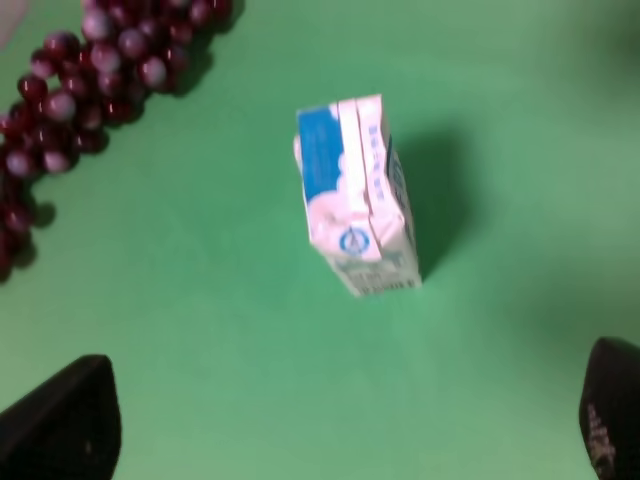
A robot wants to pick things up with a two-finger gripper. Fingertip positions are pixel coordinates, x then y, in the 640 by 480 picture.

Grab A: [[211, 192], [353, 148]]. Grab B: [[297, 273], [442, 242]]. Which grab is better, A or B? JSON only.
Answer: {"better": "B", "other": "finger_hits_object"}

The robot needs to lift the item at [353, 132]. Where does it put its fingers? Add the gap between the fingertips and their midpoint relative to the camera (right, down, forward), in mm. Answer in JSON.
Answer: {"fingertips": [[294, 213], [418, 187]], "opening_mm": 62, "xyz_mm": [18, -18, 298]}

